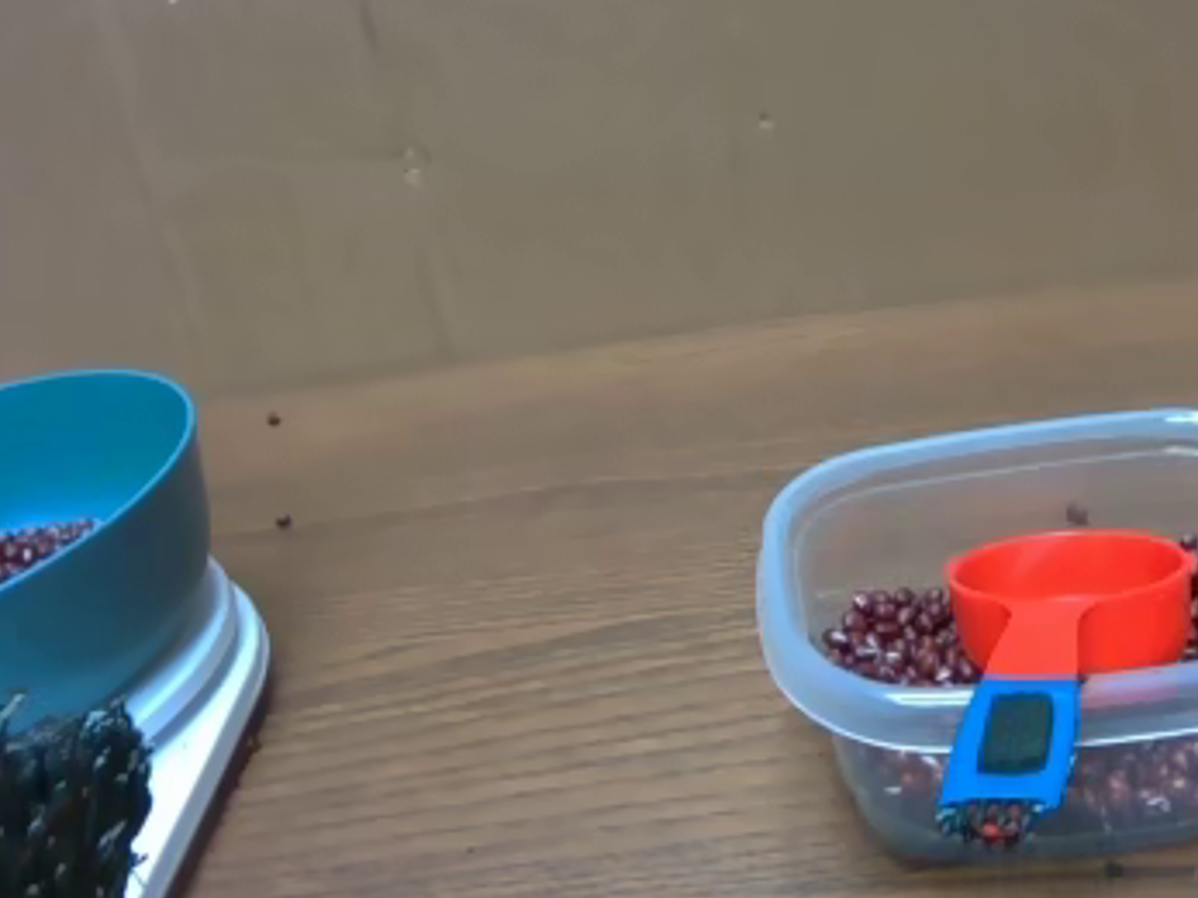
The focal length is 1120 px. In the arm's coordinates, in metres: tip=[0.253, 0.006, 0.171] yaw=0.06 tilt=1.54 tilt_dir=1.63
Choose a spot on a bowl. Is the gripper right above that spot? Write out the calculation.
Bowl: at (43, 450)
Spot straight below the gripper: below the picture
Offset right in the picture ≈ -0.270 m
Offset up in the picture ≈ 0.296 m
Picture right, in the arm's axes = (cos(yaw), sin(yaw)) = (cos(0.06), sin(0.06)) = (0.998, 0.060)
Picture up, in the arm's axes = (-sin(yaw), cos(yaw)) = (-0.060, 0.998)
Move = offset right × picture right + offset up × picture up = -0.270 × (0.998, 0.060) + 0.296 × (-0.060, 0.998) = (-0.287, 0.279) m
New position = tip + move = (0.253, 0.006) + (-0.287, 0.279) = (-0.034, 0.285) m
Distance to move = √((-0.287)² + 0.279²) = 0.400 m
Lined up (within 0.02 m)? 0.400 ≥ 0.02, so no
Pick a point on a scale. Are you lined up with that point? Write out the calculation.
Scale: at (198, 695)
Spot straight below the gripper: below the picture
Offset right in the picture ≈ -0.187 m
Offset up in the picture ≈ 0.205 m
Picture right, in the arm's axes = (cos(yaw), sin(yaw)) = (cos(0.06), sin(0.06)) = (0.998, 0.060)
Picture up, in the arm's axes = (-sin(yaw), cos(yaw)) = (-0.060, 0.998)
Move = offset right × picture right + offset up × picture up = -0.187 × (0.998, 0.060) + 0.205 × (-0.060, 0.998) = (-0.199, 0.193) m
New position = tip + move = (0.253, 0.006) + (-0.199, 0.193) = (0.054, 0.199) m
Distance to move = √((-0.199)² + 0.193²) = 0.277 m
Lined up (within 0.02 m)? 0.277 ≥ 0.02, so no
